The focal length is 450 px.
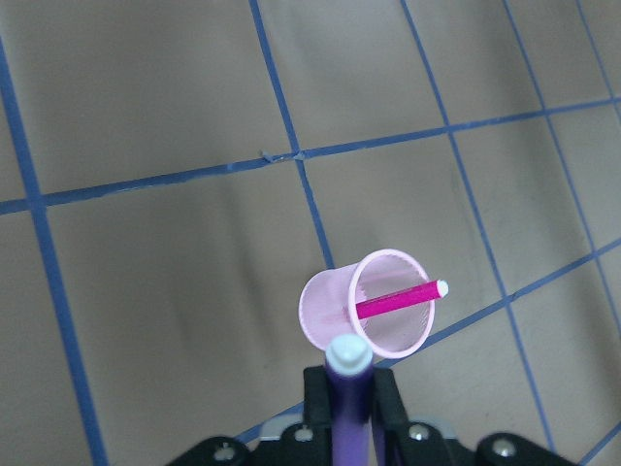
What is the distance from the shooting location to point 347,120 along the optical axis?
530mm

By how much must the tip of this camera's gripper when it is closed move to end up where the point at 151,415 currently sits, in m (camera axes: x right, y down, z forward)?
(-0.143, 0.089, 0.204)

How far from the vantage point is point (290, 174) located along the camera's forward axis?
47.6 centimetres

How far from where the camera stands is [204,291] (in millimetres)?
405

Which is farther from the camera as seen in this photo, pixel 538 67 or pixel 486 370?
pixel 538 67

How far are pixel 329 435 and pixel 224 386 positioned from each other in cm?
30.5

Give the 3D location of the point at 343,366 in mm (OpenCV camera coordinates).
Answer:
(10, 42, 144)

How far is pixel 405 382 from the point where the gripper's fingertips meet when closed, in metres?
0.357

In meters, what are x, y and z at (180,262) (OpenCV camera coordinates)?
(-0.118, 0.025, 0.401)

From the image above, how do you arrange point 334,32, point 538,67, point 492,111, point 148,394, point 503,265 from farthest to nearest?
1. point 538,67
2. point 492,111
3. point 503,265
4. point 334,32
5. point 148,394

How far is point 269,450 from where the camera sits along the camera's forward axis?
0.106 metres

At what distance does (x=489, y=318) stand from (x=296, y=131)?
0.338m

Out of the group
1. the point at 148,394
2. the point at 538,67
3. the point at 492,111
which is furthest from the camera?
the point at 538,67

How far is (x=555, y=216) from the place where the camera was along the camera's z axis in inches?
27.20

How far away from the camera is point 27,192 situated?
1.164 ft

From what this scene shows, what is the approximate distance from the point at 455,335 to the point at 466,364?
37 mm

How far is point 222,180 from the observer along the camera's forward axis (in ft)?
1.436

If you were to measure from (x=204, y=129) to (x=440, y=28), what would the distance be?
1.342 feet

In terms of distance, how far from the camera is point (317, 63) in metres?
0.527

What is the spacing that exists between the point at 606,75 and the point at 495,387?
68.3 cm

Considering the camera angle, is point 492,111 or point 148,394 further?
point 492,111

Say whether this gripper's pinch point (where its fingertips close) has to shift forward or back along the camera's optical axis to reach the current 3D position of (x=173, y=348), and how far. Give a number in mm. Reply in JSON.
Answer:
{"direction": "forward", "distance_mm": 223}

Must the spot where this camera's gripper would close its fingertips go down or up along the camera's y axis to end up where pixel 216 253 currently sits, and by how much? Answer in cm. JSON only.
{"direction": "up", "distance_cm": 4.0}

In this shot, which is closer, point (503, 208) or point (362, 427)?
point (362, 427)

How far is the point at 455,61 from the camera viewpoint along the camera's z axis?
0.653 m

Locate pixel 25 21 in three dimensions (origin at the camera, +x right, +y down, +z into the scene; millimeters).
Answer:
(-245, -182, 381)

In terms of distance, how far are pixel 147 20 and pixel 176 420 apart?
0.370m
